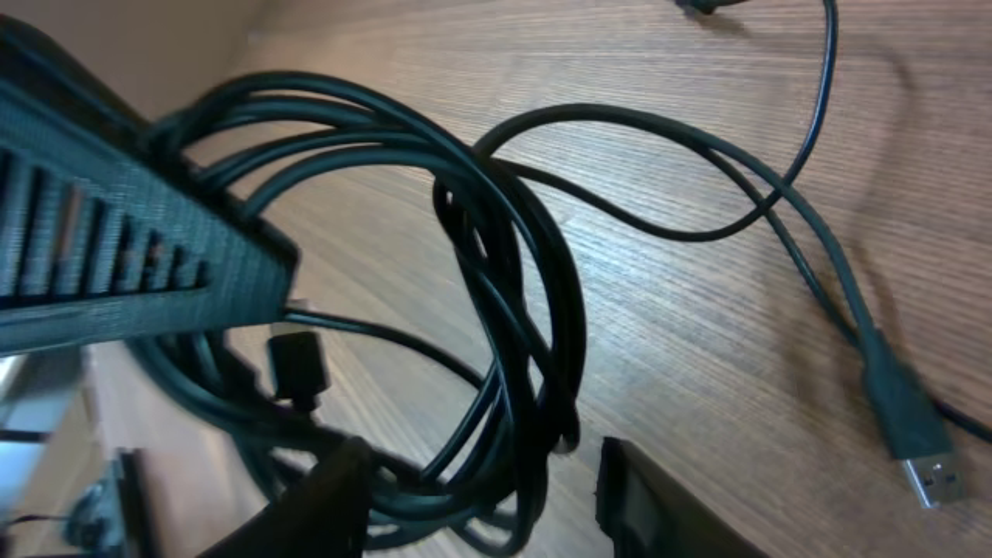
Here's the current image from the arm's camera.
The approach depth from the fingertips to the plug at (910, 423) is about 41 millimeters.
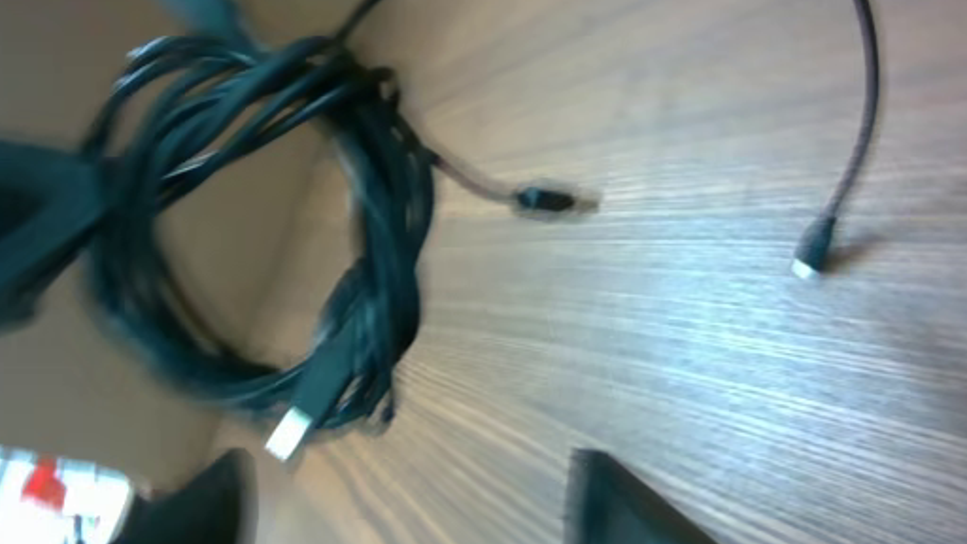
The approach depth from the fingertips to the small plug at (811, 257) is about 154 millimeters.
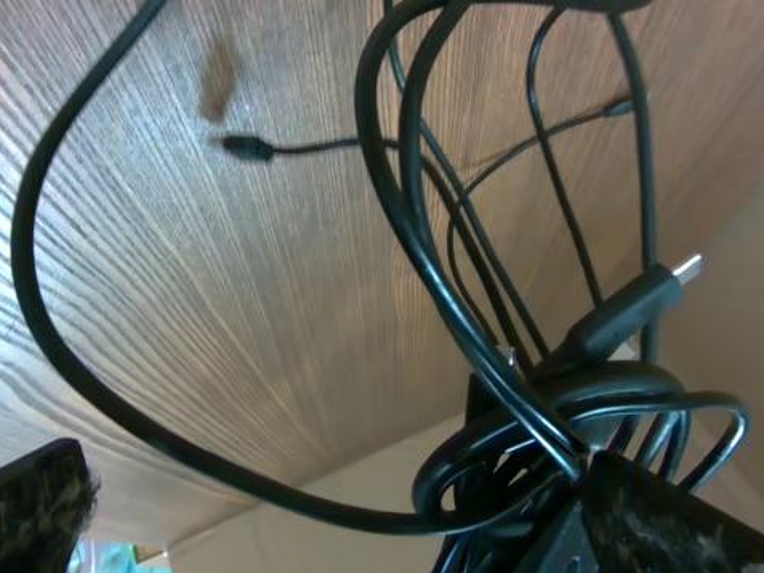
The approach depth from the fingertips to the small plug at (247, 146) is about 167 millimeters.
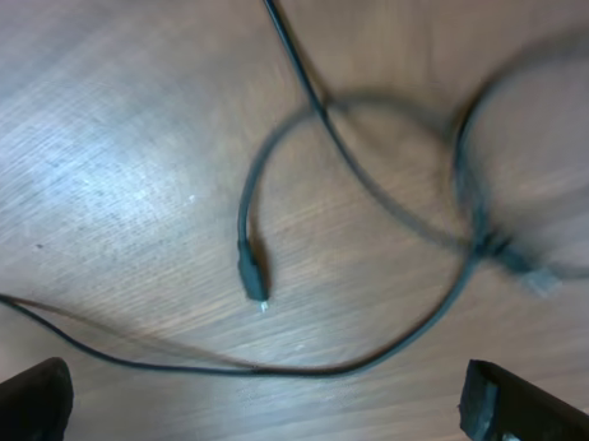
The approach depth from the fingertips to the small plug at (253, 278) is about 113 millimeters.
